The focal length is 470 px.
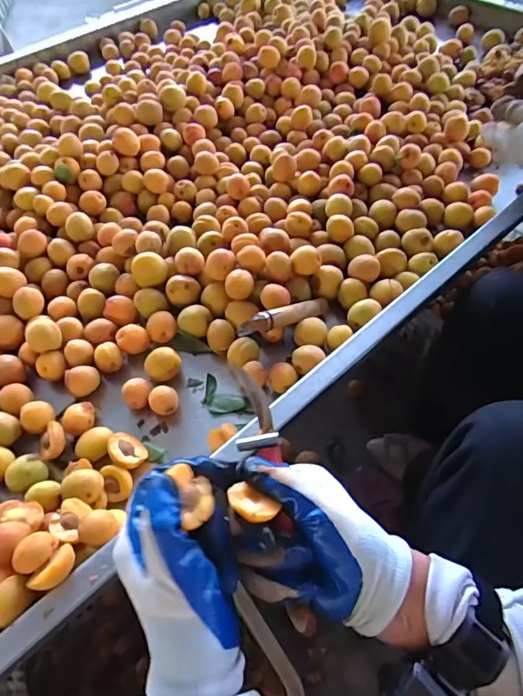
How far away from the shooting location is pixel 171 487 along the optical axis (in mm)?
299

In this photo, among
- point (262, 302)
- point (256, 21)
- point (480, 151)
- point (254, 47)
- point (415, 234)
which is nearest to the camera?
point (262, 302)

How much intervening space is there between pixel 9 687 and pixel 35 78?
1.11 m

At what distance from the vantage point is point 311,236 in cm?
68.6

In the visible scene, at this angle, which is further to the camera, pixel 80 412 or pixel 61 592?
pixel 80 412

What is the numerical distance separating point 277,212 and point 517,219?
331 mm

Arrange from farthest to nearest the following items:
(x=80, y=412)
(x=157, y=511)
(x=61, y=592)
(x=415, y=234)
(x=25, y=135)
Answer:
(x=25, y=135), (x=415, y=234), (x=80, y=412), (x=61, y=592), (x=157, y=511)

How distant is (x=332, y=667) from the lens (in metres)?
0.73

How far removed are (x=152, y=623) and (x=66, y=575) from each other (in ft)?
0.56

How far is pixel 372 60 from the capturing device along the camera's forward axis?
0.95 meters

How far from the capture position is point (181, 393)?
575 mm

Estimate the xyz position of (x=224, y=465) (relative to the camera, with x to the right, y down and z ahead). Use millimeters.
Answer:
(-28, 90, 362)

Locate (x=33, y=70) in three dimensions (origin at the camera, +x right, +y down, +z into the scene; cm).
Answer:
(-49.0, -60.0, 102.3)

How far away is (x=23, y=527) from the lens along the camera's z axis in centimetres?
44.2

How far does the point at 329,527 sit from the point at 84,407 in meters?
0.34

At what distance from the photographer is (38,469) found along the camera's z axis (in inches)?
19.62

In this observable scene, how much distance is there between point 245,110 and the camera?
0.88 meters

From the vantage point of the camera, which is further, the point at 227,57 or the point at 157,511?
the point at 227,57

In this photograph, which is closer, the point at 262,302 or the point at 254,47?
the point at 262,302

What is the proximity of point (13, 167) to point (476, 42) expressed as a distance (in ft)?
3.19

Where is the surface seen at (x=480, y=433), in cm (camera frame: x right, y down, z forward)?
(19.0, 7.5, 41.1)

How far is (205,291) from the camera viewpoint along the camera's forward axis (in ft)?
2.04

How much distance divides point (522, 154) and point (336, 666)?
0.80m
